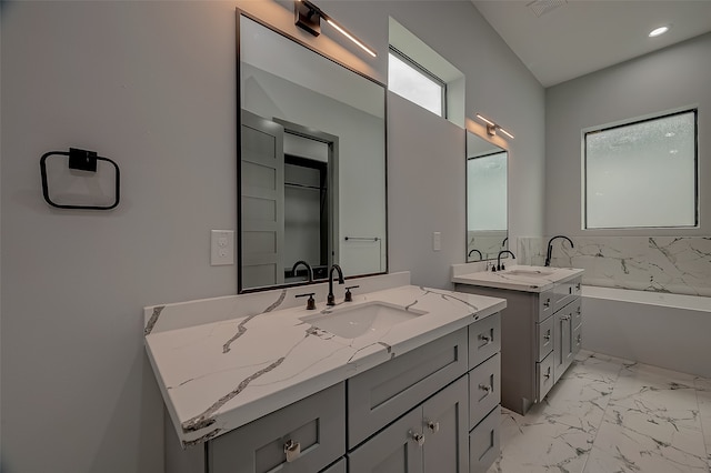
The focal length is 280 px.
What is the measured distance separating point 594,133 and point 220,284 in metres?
4.23

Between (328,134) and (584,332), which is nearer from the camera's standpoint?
(328,134)

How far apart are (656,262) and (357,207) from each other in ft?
11.0

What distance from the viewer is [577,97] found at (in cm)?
333

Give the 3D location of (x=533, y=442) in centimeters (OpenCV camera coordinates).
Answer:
(99, 114, 157)

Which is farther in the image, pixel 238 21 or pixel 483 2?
pixel 483 2

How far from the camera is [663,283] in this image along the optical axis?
2.81m

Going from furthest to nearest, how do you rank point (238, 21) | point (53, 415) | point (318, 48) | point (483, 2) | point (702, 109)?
1. point (702, 109)
2. point (483, 2)
3. point (318, 48)
4. point (238, 21)
5. point (53, 415)

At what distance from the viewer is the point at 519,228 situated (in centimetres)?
292

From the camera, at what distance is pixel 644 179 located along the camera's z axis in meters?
3.02

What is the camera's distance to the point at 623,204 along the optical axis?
10.3 ft

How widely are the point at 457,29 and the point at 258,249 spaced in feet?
7.08

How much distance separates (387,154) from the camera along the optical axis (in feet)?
5.22

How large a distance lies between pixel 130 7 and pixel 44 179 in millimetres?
557

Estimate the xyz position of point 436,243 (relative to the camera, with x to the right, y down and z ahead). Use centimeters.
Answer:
(55, 5, 192)

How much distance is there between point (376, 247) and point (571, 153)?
127 inches

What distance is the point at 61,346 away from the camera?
29.1 inches

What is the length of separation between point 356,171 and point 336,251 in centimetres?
43

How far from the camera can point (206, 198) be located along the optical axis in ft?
3.16

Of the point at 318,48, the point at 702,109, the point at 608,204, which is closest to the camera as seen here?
the point at 318,48

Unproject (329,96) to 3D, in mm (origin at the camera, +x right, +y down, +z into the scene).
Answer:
(-124, -668, 1348)

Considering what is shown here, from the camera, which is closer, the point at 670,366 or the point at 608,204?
the point at 670,366

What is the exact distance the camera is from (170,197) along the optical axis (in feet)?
2.95
